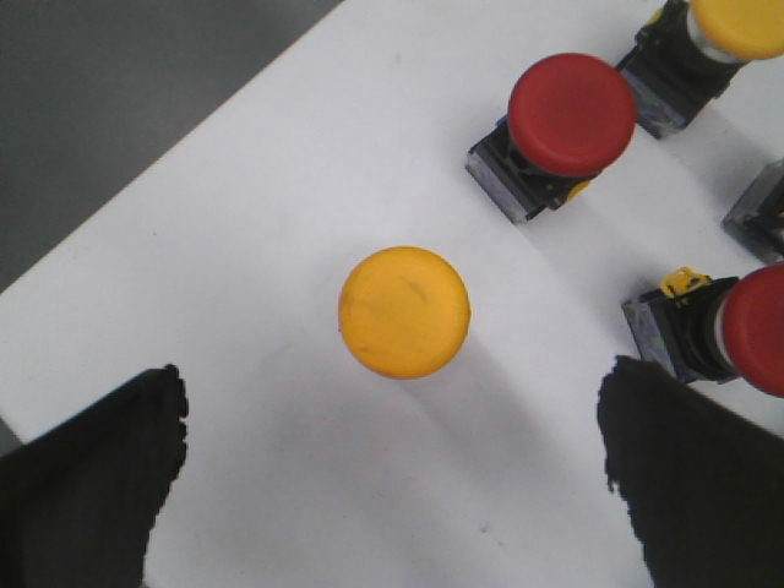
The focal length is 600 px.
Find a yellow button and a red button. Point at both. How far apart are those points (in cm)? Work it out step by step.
Yellow button: pixel (404, 311), depth ≈ 17.0 cm
Red button: pixel (572, 110), depth ≈ 17.9 cm
Gap in the image plane ≈ 7.7 cm
Depth gap = 17.9 − 17.0 = 0.9 cm
Straight-line distance = √(gap in the image plane² + depth gap²) = √(7.7² + 0.9²) = 7.8 cm
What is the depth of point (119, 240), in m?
0.243
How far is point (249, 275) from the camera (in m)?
0.243
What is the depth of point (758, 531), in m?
0.068
